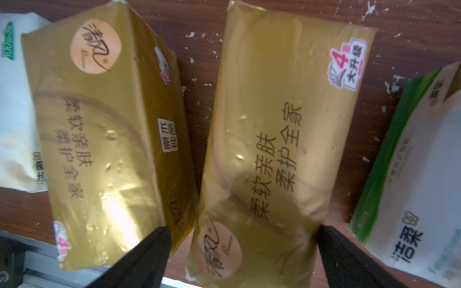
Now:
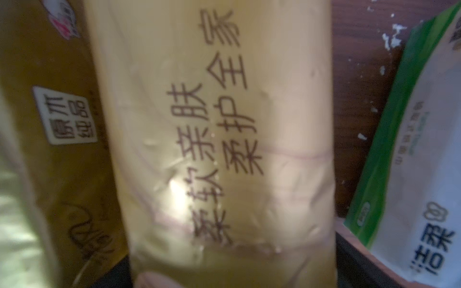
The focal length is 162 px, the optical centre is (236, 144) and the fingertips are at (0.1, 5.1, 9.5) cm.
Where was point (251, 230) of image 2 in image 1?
[278, 218]
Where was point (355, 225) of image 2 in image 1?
[356, 228]
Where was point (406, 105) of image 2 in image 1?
[398, 139]
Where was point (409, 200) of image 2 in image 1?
[394, 209]
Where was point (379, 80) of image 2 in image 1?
[381, 116]
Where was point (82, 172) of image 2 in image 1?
[174, 170]
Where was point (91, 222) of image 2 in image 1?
[176, 202]
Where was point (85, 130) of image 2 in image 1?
[173, 143]
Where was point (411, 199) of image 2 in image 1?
[395, 208]
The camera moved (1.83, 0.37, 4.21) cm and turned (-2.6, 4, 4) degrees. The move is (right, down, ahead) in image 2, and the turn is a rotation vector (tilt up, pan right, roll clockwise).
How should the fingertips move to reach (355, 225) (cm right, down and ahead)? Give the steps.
Match in image 1: (356, 228)
Lens distortion: small, but non-square pixels can throw off triangulation
Depth ≈ 10.8 cm
Right of the camera ≈ 7.9 cm
Down from the camera ≈ 5.1 cm
From the fingertips = (right, down, depth) - fingertips = (7.9, 5.1, 10.8) - (0.1, 5.1, 9.5) = (7.8, 0.0, 1.3) cm
Would closing now pinch that exact spot? no
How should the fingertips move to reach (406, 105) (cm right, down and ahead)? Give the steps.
Match in image 1: (398, 139)
Lens distortion: small
Corrected for the turn = (398, 139) rotated by (2.6, -4, -4) degrees = (376, 122)
Parallax in x = 376 - 406 = -30 px
Pixels from centre = 376 - 236 = 140 px
Depth = (focal length × move right - pixels from centre × move ahead) / parallax = (162 × 1.83 - 140 × 4.21) / (-30) = (296.46 - 589.4) / (-30) = -292.94 / (-30) = 9.8 cm
Right of the camera ≈ 10.2 cm
Down from the camera ≈ -2.2 cm
From the fingertips = (right, down, depth) - fingertips = (10.2, -2.2, 9.8) - (0.1, 5.1, 9.5) = (10.1, -7.3, 0.3) cm
Would closing now pinch that exact spot? no
